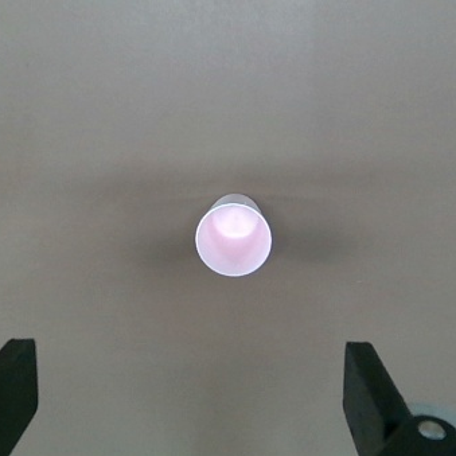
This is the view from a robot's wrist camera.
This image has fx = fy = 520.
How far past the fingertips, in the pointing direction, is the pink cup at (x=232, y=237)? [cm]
Something like 42.4 cm.
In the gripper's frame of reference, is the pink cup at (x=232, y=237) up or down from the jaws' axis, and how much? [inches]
It's 2.6 in down in the gripper's frame.
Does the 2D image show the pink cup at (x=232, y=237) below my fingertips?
No.
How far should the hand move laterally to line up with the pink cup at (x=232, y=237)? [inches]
Around 0.6 in to the right.
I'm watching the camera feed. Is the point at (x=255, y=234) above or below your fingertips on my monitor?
In the 2D image, the point at (x=255, y=234) is above the fingertips.
